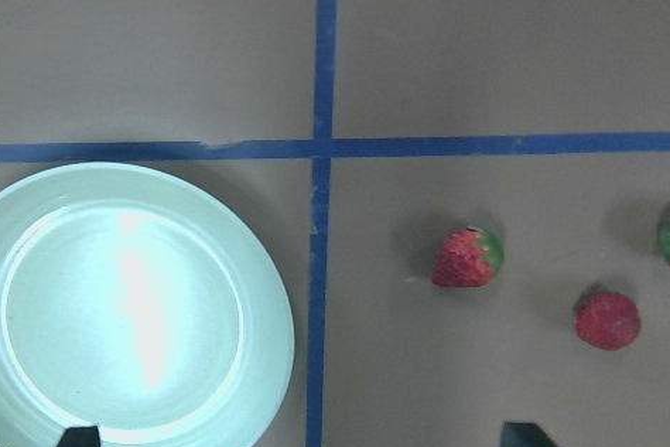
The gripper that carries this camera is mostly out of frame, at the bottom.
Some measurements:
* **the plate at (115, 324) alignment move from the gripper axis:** left: 9 centimeters / down: 3 centimeters
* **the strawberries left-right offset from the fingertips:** right: 9 centimeters
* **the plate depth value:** 37 centimeters
